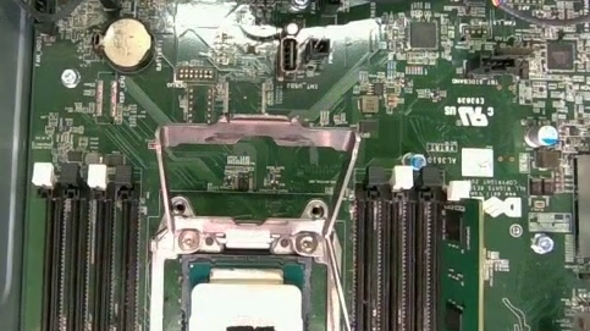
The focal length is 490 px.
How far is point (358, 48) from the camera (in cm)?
20.1
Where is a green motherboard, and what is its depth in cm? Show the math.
Location: (389, 159)
Edges: (28, 204), (581, 205)
Apparent size = √((581 - 28)² + (205 - 204)²) = 553 px
Real size ≈ 22.6 cm
Distance from the camera = focal length · real size / apparent size = 490 · 22.6 / 553 = 20.0 cm
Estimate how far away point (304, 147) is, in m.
0.199
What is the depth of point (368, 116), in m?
0.200
